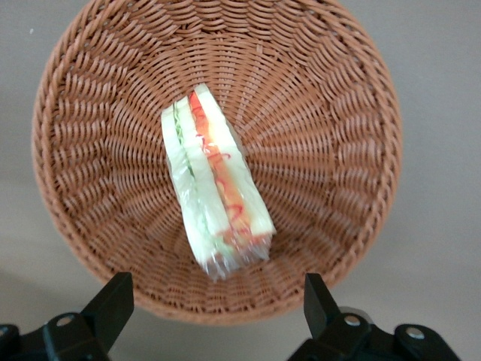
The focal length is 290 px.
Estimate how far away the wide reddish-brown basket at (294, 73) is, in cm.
23.2
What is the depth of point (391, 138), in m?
0.23
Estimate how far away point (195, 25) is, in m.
0.24
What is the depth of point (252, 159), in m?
0.27
